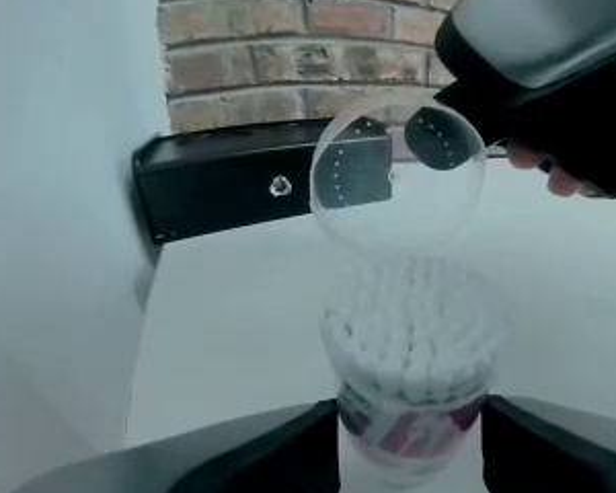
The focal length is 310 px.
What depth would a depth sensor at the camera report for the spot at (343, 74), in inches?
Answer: Approx. 15.4 inches.
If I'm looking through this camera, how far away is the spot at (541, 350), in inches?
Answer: Approx. 5.5 inches.
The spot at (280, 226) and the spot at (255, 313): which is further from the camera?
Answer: The spot at (280, 226).
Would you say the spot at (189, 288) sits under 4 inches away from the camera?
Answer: No.
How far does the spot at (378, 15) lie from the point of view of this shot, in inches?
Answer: Approx. 14.1 inches.
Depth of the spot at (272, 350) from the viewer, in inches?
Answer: Approx. 6.8 inches.
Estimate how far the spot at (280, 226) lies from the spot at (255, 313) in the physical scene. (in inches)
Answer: Approx. 4.5 inches.
